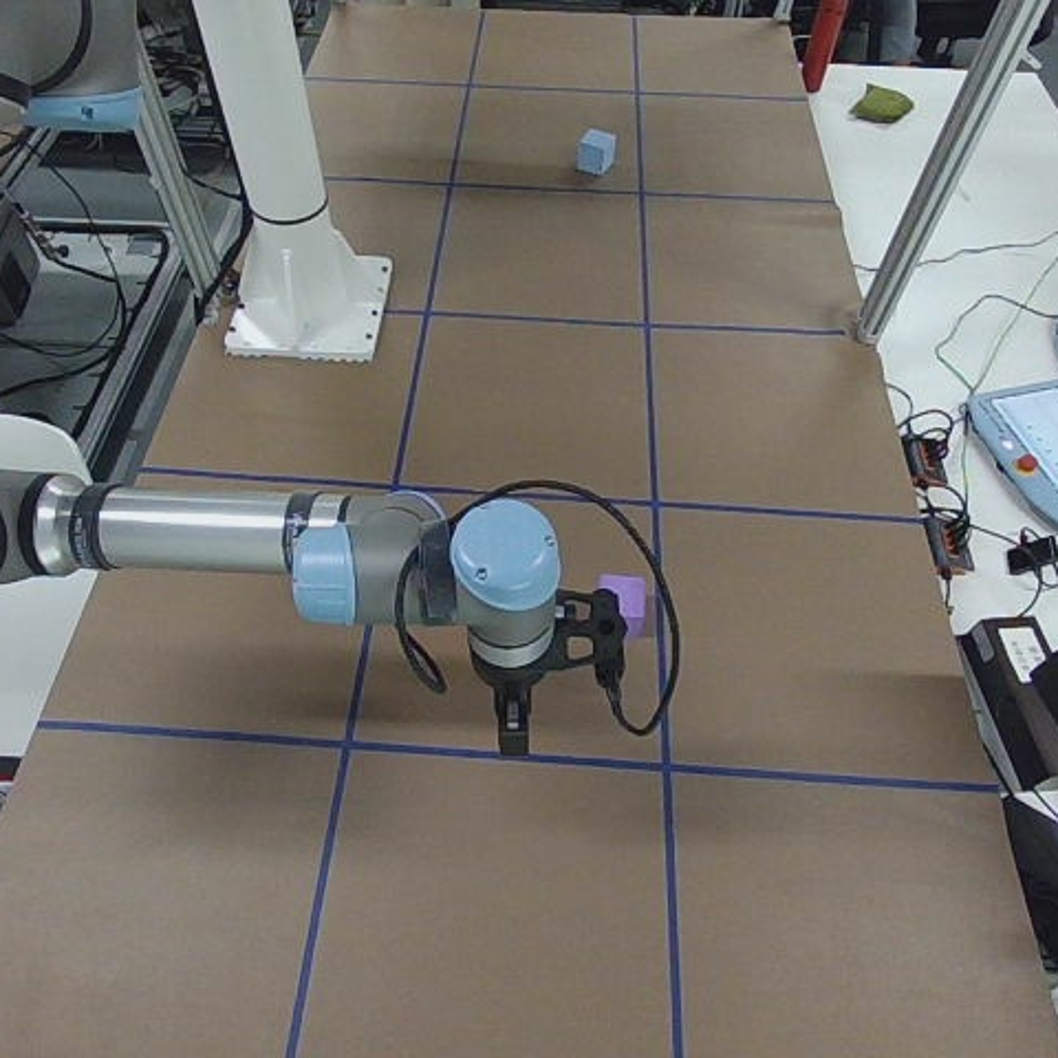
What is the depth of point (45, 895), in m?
0.92
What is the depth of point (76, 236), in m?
2.77
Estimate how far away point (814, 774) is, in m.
1.00
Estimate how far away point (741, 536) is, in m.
1.20
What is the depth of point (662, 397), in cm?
135.5
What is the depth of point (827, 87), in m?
2.13
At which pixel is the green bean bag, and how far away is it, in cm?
(882, 104), 203.6 cm
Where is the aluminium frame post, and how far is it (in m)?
(1008, 38), 1.017 m
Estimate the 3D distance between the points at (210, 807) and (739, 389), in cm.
101.7
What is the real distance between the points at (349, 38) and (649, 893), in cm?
207.7
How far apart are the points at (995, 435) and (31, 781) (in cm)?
155.5
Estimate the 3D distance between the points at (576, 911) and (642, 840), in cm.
11.1
